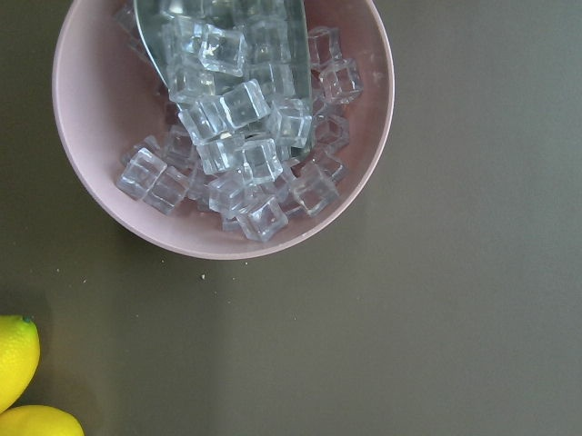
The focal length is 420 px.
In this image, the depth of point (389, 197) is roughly 34.7 centimeters.
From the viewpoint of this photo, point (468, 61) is 34.0 centimeters away.
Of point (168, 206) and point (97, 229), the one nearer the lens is point (168, 206).
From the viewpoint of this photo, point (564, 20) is 33.8 centimeters away.
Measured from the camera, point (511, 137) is 34.3 centimeters away.
